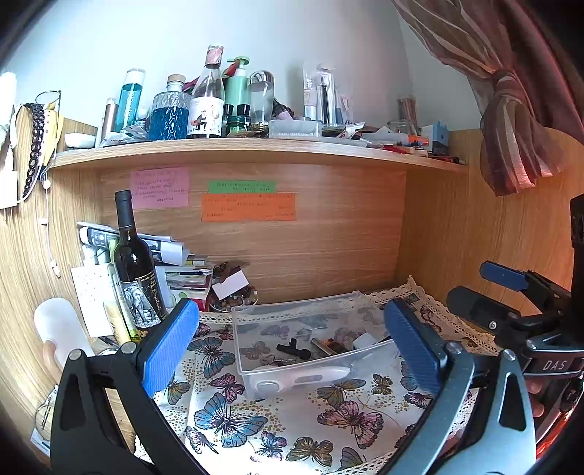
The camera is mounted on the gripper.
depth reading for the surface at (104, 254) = 31.3 centimetres
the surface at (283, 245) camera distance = 52.1 centimetres
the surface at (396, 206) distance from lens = 56.5 centimetres
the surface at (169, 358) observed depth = 7.2 centimetres
